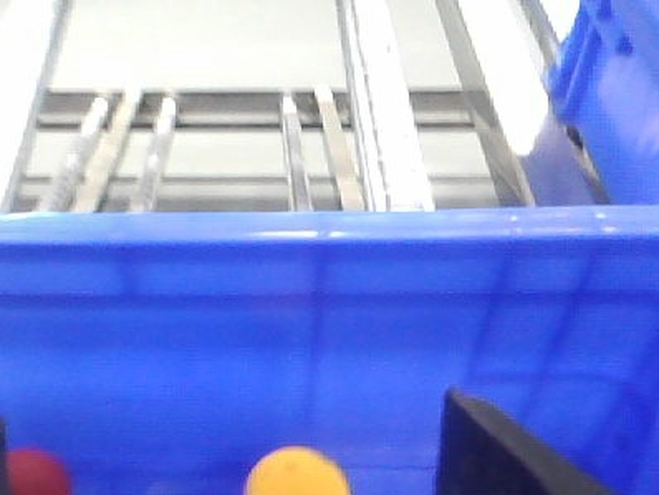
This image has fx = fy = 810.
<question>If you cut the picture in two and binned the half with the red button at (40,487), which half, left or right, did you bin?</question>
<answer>left</answer>
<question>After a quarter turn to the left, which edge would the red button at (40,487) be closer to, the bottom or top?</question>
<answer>bottom</answer>
